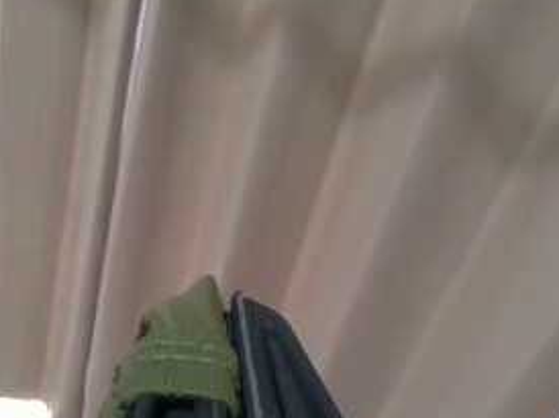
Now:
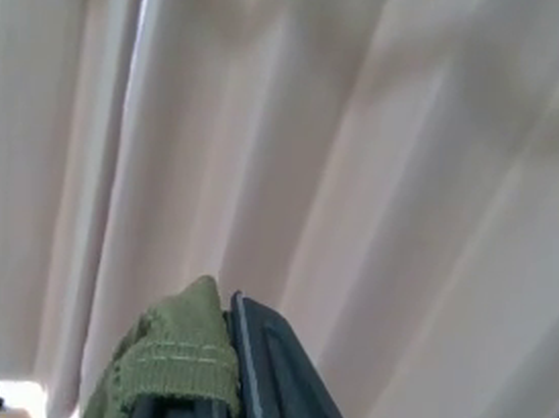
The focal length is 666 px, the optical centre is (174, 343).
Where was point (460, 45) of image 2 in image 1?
[451, 60]
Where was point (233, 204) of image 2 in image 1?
[233, 219]
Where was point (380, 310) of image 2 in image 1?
[381, 321]
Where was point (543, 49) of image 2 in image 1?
[533, 62]
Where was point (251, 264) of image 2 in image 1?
[253, 275]
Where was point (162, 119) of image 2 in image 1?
[161, 137]
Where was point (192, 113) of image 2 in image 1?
[191, 130]
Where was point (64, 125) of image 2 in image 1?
[66, 145]
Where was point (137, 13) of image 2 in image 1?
[136, 35]
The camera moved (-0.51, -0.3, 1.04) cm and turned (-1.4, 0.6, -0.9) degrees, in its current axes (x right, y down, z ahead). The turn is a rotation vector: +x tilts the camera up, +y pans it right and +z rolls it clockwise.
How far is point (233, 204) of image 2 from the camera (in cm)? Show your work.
In image 1: (233, 219)
Lens distortion: small
Corrected for the turn = (233, 219) rotated by (1.4, -0.6, 0.9) degrees = (228, 203)
Disparity in x = 228 - 233 = -5 px, too small to triangulate
Estimated depth ≈ 88.8 cm
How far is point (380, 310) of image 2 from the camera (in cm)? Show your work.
In image 1: (381, 321)
Lens distortion: small
Corrected for the turn = (381, 321) rotated by (1.4, -0.6, 0.9) degrees = (374, 308)
Disparity in x = 374 - 380 = -6 px, too small to triangulate
Estimated depth ≈ 88.9 cm
